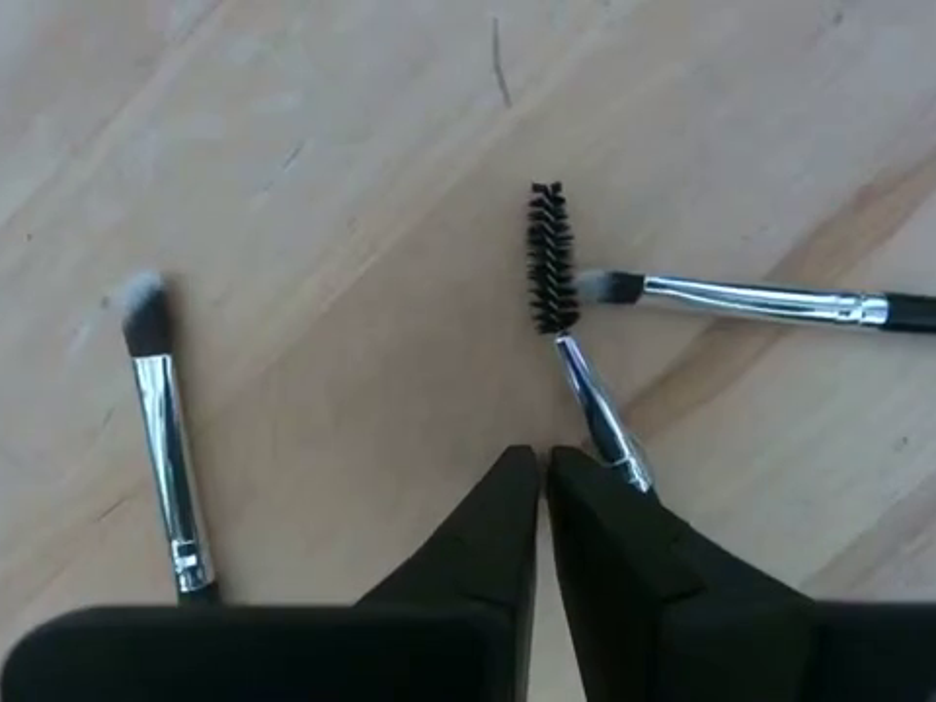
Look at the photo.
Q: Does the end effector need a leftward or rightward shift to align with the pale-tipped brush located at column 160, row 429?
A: Easy: left.
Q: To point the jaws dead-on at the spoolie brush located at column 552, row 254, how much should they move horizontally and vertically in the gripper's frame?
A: You'd move 0.2 centimeters right and 3.6 centimeters up.
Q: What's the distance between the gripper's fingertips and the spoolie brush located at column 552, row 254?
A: I estimate 3.6 centimeters.
